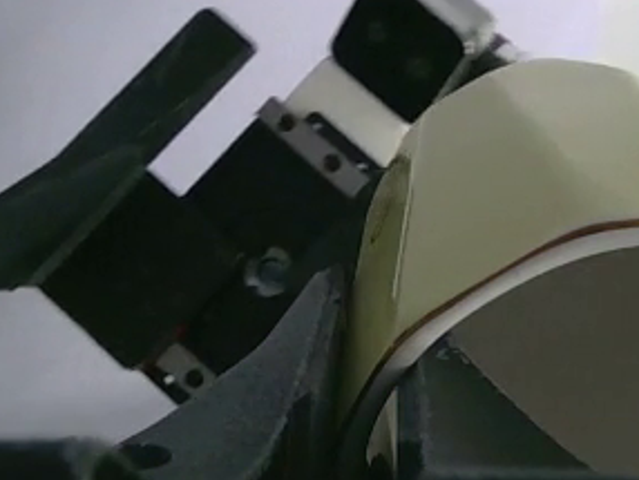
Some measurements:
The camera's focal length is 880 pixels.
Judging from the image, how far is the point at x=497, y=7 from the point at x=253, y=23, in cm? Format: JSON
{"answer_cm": 21.5}
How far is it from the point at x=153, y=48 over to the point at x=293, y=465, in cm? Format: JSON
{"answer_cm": 65.4}
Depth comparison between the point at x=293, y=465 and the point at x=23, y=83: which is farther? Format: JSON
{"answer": "point at x=23, y=83"}
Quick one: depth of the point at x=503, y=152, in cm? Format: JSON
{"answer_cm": 13.6}
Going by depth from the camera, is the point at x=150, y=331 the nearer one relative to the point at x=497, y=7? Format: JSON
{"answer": true}
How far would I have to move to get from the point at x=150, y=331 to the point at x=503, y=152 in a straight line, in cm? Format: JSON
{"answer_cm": 17.2}
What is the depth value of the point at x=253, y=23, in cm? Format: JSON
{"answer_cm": 70.0}
